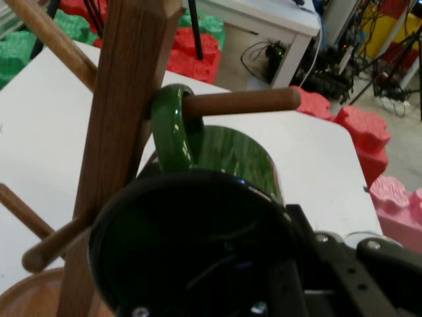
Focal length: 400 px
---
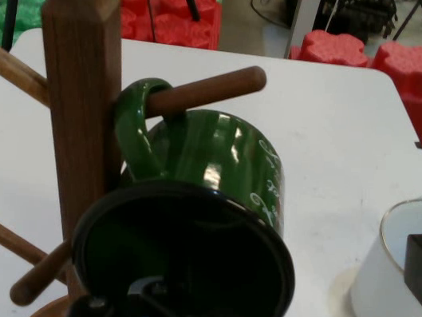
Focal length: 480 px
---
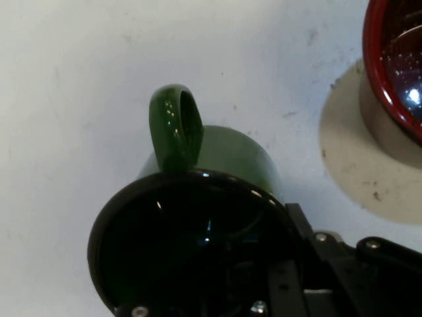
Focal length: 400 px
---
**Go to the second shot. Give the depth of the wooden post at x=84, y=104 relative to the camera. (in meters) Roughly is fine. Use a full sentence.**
The distance from the camera to the wooden post at x=84, y=104 is 0.19 m.

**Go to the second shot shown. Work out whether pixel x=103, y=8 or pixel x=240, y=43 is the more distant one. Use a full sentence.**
Seen from the camera, of pixel x=103, y=8 and pixel x=240, y=43 the further one is pixel x=240, y=43.

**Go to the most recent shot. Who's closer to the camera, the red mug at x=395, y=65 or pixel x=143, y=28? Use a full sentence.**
Comparing the red mug at x=395, y=65 with pixel x=143, y=28, the nearer to the camera is the red mug at x=395, y=65.

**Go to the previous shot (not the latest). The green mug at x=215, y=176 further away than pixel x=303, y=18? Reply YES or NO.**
NO.

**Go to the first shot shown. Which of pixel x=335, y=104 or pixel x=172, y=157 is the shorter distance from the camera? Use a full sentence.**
For pixel x=335, y=104 versus pixel x=172, y=157, closer to the camera is pixel x=172, y=157.

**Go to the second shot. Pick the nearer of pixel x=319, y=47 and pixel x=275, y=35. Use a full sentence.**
Pixel x=319, y=47 and pixel x=275, y=35 differ in depth, and the closer of them is pixel x=319, y=47.

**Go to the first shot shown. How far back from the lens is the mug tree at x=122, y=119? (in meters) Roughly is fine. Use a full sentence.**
Looking through the camera, the mug tree at x=122, y=119 is about 0.17 m away.

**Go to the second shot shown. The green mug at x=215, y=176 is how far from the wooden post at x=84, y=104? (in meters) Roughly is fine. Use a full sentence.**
Taking depth into account, the wooden post at x=84, y=104 and the green mug at x=215, y=176 are 0.06 m apart.

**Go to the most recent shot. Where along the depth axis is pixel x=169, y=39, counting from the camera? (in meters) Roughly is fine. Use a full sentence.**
Seen from the camera, pixel x=169, y=39 lies at a depth of 0.27 m.

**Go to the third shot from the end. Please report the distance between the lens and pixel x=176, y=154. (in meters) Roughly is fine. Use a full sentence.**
Seen from the camera, pixel x=176, y=154 lies at a depth of 0.15 m.

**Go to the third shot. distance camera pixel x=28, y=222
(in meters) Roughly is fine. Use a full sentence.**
In camera coordinates, pixel x=28, y=222 has a depth of 0.28 m.

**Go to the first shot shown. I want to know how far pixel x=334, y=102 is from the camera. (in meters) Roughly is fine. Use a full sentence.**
From the lens, pixel x=334, y=102 is about 2.22 m away.

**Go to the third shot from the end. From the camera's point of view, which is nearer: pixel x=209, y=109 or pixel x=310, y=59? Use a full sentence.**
Pixel x=209, y=109 and pixel x=310, y=59 differ in depth, and the closer of them is pixel x=209, y=109.

